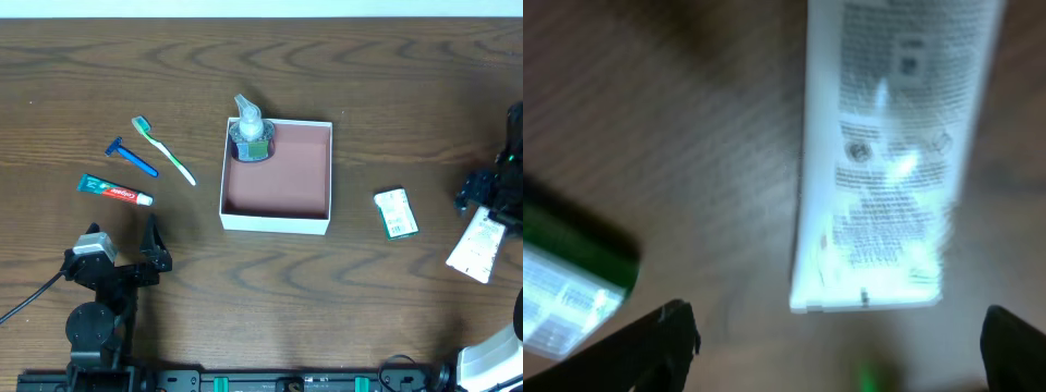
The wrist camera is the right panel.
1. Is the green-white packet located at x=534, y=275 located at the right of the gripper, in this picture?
No.
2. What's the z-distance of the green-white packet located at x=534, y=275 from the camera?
137 millimetres.
